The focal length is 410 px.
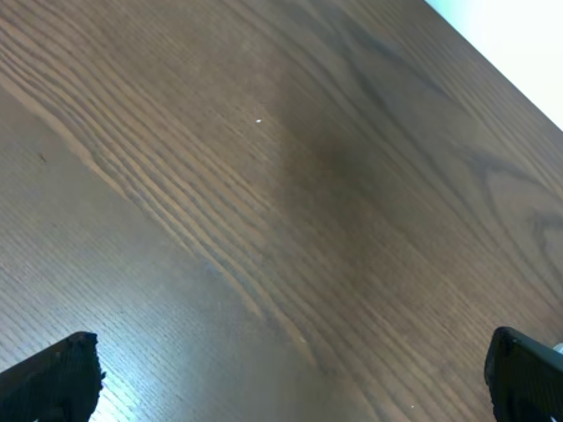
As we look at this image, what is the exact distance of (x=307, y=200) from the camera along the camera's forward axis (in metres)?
0.375

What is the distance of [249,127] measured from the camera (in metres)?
0.374

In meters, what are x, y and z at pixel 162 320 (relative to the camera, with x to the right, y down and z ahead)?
(-0.098, 0.090, 0.335)

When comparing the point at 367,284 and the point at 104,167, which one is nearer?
the point at 104,167

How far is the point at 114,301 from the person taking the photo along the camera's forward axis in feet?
1.084

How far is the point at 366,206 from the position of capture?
1.263 feet

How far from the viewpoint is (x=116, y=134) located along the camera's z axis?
351 millimetres

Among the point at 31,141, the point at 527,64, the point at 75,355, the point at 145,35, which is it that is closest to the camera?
the point at 75,355

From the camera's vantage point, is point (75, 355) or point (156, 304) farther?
point (156, 304)

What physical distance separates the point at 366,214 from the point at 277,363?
157 mm

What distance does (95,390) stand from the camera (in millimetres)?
96

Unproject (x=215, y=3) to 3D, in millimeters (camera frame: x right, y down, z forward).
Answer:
(-63, -199, 386)

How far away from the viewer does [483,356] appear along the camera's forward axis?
1.264ft

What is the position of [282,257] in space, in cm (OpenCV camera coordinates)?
(0.1, 4.2, 36.2)

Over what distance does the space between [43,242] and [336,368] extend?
0.268 metres

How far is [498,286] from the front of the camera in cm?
39.9

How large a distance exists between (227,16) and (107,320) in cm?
29.4

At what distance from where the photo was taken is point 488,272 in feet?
1.310

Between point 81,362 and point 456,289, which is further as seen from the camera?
point 456,289

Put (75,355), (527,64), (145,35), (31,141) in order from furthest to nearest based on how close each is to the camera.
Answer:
(527,64)
(145,35)
(31,141)
(75,355)

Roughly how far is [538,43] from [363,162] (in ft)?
0.646

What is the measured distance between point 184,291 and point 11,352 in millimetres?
136

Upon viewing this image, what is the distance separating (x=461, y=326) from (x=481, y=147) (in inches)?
7.19
